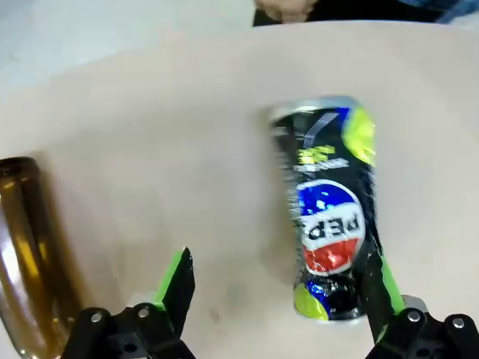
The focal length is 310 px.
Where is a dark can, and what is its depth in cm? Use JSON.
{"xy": [324, 134], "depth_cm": 14.4}
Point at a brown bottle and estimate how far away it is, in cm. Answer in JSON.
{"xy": [36, 301], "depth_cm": 13.3}
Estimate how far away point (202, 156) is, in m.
0.179
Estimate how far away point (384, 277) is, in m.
0.117
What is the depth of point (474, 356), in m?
0.070
